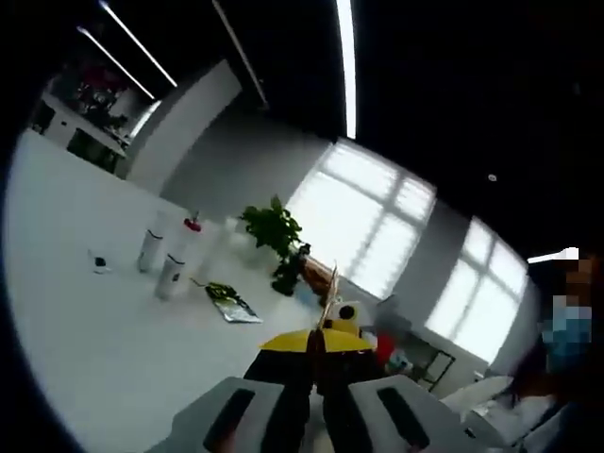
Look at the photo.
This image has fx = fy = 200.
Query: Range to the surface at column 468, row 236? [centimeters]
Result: Roughly 220.1 centimeters.
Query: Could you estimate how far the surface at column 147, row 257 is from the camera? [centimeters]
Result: Roughly 28.5 centimeters.
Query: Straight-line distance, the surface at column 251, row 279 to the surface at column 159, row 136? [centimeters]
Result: Roughly 244.2 centimeters.
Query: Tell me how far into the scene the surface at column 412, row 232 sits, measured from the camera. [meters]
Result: Roughly 2.397 meters.
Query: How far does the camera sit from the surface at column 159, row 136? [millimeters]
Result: Roughly 1740 millimeters.
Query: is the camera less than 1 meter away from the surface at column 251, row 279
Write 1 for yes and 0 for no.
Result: 1
